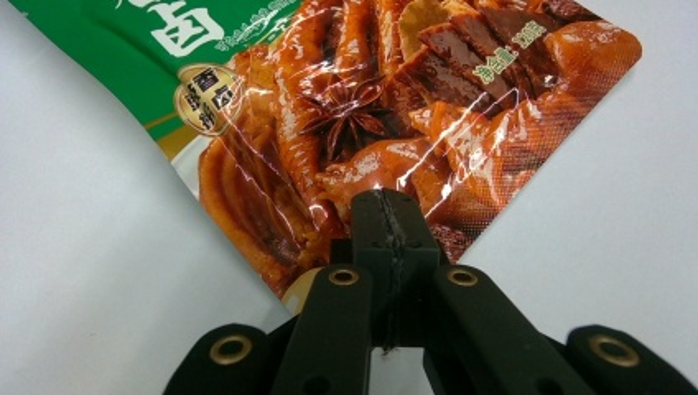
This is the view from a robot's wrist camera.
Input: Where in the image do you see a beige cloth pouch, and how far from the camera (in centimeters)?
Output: I don't see a beige cloth pouch.
Input: Quick one: depth of the spot at x=560, y=285? Tell me briefly.
Output: Approximately 11.0 cm.
Input: Does the spot at x=374, y=203 lie beyond 20 cm of the camera?
Output: nope
Input: Estimate the camera's range to the pouch seen at x=362, y=140. Tell me briefly.
Output: About 11.2 cm.
